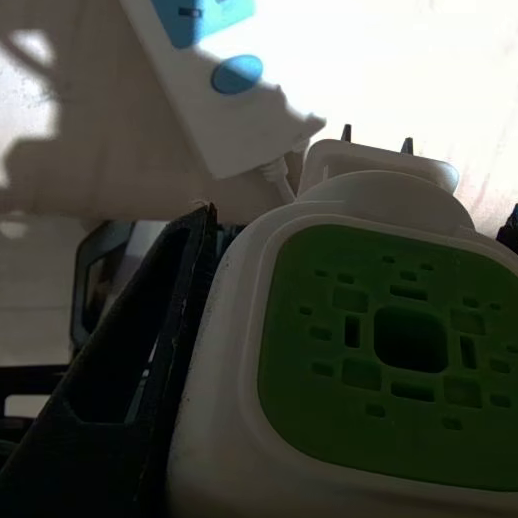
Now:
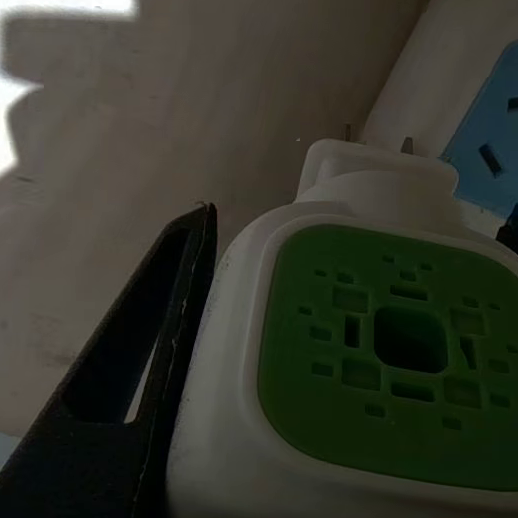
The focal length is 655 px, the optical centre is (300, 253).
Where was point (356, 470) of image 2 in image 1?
on the gripper
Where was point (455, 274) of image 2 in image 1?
on the gripper
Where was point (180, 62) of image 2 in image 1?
out of view
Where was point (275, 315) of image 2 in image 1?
on the gripper
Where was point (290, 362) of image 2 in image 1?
on the gripper
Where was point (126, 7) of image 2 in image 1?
out of view
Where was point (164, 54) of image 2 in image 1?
out of view
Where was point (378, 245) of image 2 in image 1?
on the gripper
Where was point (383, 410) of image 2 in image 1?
on the gripper
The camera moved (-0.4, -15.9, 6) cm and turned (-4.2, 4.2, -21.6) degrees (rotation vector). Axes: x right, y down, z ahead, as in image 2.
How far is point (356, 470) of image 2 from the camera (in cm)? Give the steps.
Same point in image 1: it moves with the camera, so can't triangulate
Estimated depth: about 7.0 cm
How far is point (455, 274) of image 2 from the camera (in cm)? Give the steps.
Same point in image 1: it moves with the camera, so can't triangulate
Estimated depth: about 9.3 cm
